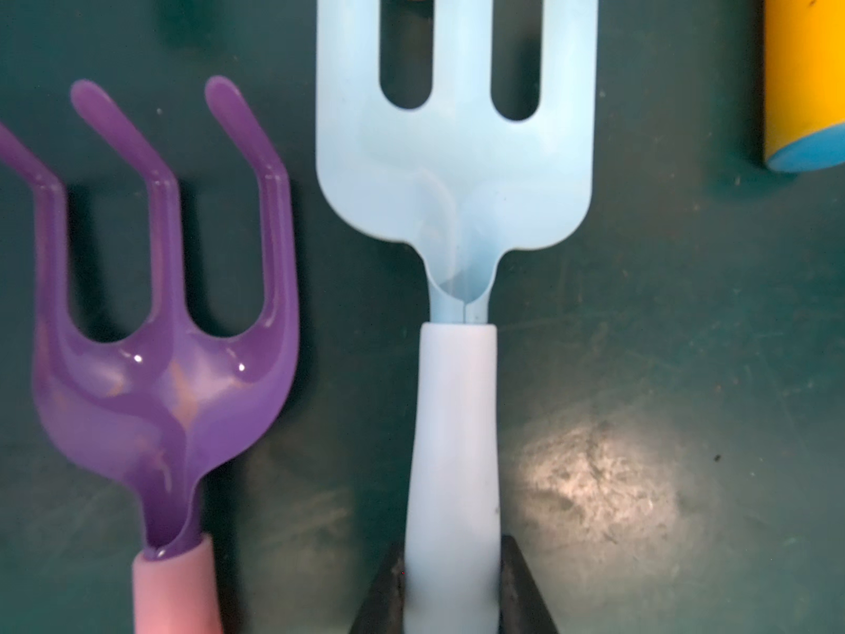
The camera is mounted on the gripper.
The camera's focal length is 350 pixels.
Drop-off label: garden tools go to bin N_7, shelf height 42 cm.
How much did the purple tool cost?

Can't tell from the photo.

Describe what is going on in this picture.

Two fork-like tools, one purple with a pink handle and one pale blue with a whitish handle, lie on a dark green surface. Dark gripper tips are at the handle of the pale blue one. Part of a yellow object with a blue end shows in the top right corner.

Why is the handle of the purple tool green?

It isn't green; it's pink.

Where along the depth axis is the pale-blue fork at pixel <455, 192>, counting from the camera, in inches?

3.7 in

up/down in my cam frame to face the pale-blue fork at pixel <455, 192>

Up

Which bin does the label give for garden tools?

Bin N_7

